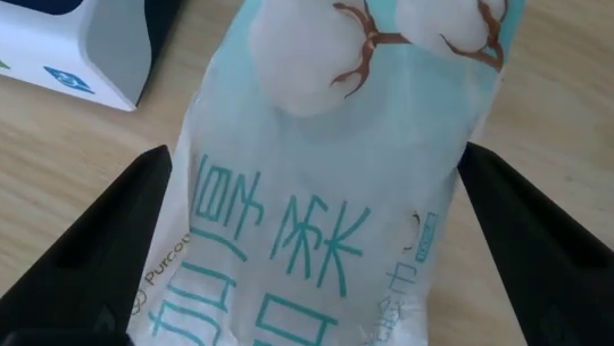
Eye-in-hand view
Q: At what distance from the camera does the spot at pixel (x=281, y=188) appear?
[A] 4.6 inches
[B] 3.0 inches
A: [A] 4.6 inches
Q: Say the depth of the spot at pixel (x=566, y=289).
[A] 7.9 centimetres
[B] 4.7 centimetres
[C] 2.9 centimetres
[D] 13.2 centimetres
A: [A] 7.9 centimetres
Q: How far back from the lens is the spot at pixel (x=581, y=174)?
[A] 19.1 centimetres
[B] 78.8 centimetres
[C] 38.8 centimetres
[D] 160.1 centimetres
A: [A] 19.1 centimetres
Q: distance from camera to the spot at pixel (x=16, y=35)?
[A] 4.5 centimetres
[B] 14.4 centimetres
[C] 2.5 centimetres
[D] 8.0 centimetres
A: [B] 14.4 centimetres
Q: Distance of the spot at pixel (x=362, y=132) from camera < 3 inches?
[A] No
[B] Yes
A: [A] No
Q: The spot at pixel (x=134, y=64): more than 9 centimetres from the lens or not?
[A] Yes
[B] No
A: [A] Yes
